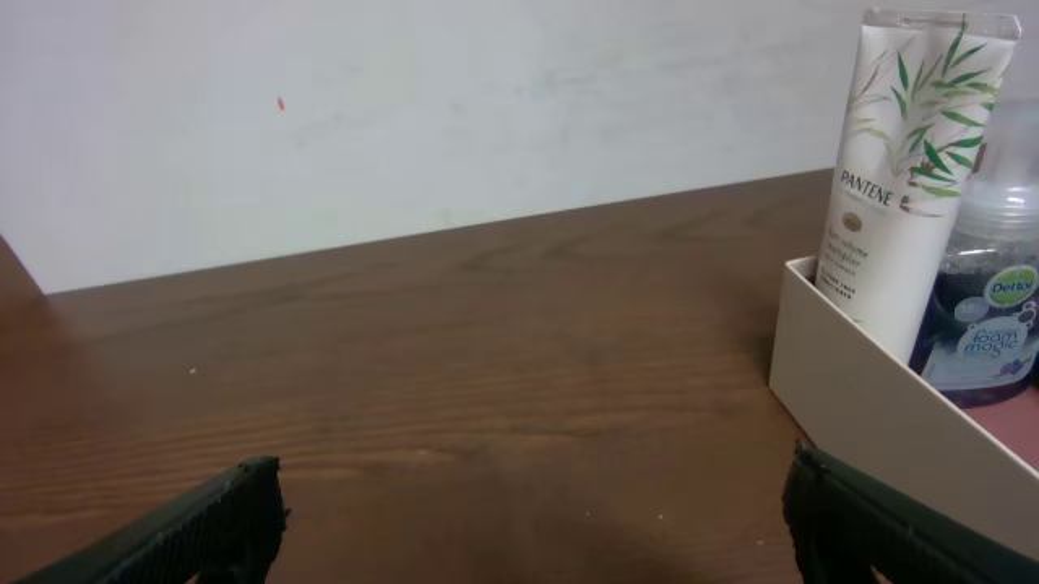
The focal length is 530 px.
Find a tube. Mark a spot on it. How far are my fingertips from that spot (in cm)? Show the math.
Where the fingertips would meet: at (518, 480), depth ~ 9.5 cm
Tube: at (893, 163), depth ~ 21.9 cm
Forward = object depth - fingertip depth = 21.9 - 9.5 = 12.4 cm
Right of the fingertips ~ 15.6 cm
Down from the fingertips ~ -8.9 cm
Total distance = sqrt(forward**2 + right**2 + down**2) = sqrt(12.4**2 + 15.6**2 + (-8.9)**2) = 21.8 cm
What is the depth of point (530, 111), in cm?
56.1
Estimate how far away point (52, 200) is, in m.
0.58
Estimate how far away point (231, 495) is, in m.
0.08
